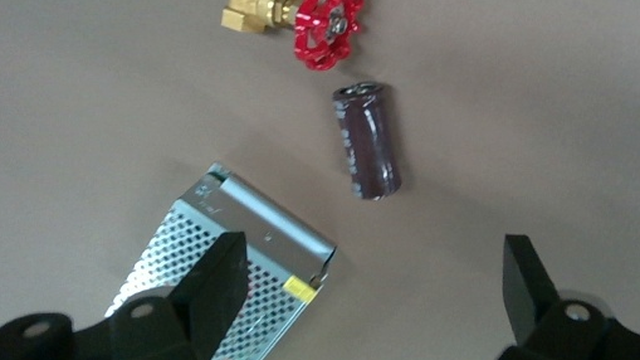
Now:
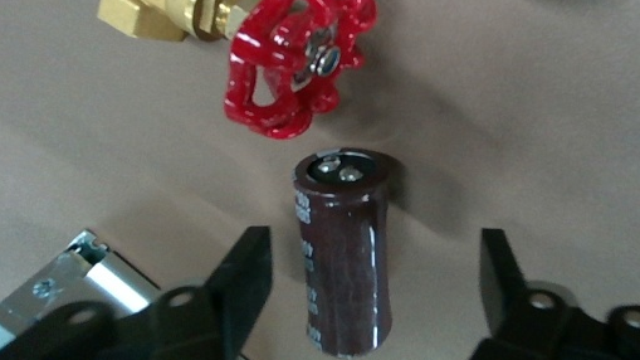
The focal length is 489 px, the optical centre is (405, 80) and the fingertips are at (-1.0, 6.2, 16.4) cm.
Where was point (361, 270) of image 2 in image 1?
[376, 141]
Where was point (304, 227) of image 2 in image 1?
[342, 121]
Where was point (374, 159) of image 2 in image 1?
[376, 83]
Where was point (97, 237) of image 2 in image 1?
[223, 165]
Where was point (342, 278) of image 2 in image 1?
[366, 147]
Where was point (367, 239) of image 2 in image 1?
[377, 122]
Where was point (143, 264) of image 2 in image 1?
[252, 180]
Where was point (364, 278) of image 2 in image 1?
[378, 147]
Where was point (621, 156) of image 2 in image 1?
[509, 57]
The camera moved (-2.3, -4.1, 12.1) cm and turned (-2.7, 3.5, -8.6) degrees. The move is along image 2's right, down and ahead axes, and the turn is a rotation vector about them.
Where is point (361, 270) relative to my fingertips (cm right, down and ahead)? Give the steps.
Same point in image 1: (376, 141)
Lens distortion: small
With the camera's turn undone = (376, 141) rotated by (2.7, -3.5, 8.6) degrees = (339, 111)
Disparity in y = 111 - 270 = -159 px
Pixels from centre = 111 - 80 = 31 px
Depth = (focal length * move down - pixels from centre * move ahead) / disparity = (489 * (-4.1) - 31 * 12.1) / (-159) = (-2004.9 - 375.1) / (-159) = -2380 / (-159) = 15.0 cm
Right of the camera = (x - centre x) * depth / focal length = (361 - 405) * 15.0 / 489 = -1.3 cm
Down from the camera = (y - centre y) * depth / focal length = (270 - 80) * 15.0 / 489 = 5.8 cm
Offset = (right, down, depth) - fingertips = (-1.3, 5.8, 15.0) - (-1.0, 6.2, 16.4) = (-0.3, -0.4, -1.4) cm
Is that point where the fingertips would close? yes
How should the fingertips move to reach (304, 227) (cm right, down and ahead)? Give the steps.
Same point in image 1: (342, 121)
Lens distortion: small
With the camera's turn undone = (342, 121) rotated by (2.7, -3.5, 8.6) degrees = (308, 86)
Disparity in y = 86 - 227 = -141 px
Pixels from centre = 86 - 80 = 6 px
Depth = (focal length * move down - pixels from centre * move ahead) / disparity = (489 * (-4.1) - 6 * 12.1) / (-141) = (-2004.9 - 72.6) / (-141) = -2077.5 / (-141) = 14.7 cm
Right of the camera = (x - centre x) * depth / focal length = (304 - 405) * 14.7 / 489 = -3.0 cm
Down from the camera = (y - centre y) * depth / focal length = (227 - 80) * 14.7 / 489 = 4.4 cm
Offset = (right, down, depth) - fingertips = (-3.0, 4.4, 14.7) - (-1.0, 6.2, 16.4) = (-2.0, -1.8, -1.7) cm
Is that point where the fingertips would close? no
